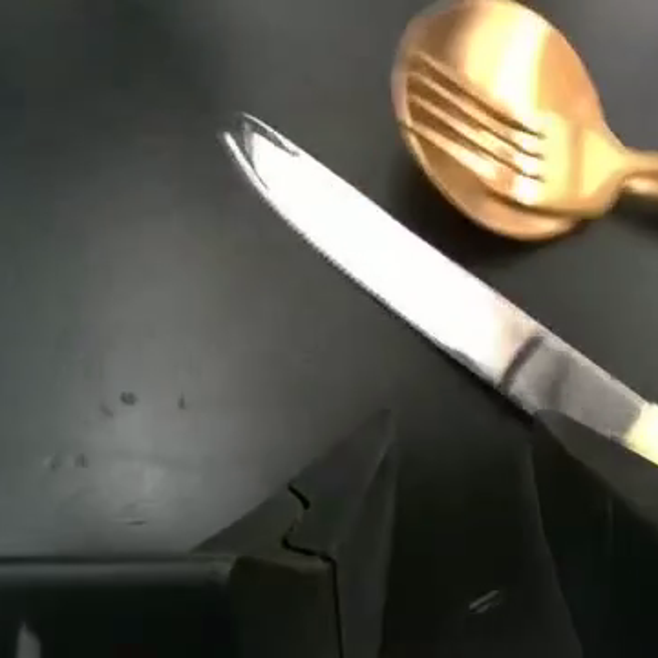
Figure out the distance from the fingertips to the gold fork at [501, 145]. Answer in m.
0.056 metres
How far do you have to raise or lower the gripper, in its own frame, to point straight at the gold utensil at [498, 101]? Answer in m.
0.059 metres up
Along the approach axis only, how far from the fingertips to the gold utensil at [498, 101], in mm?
27 millimetres
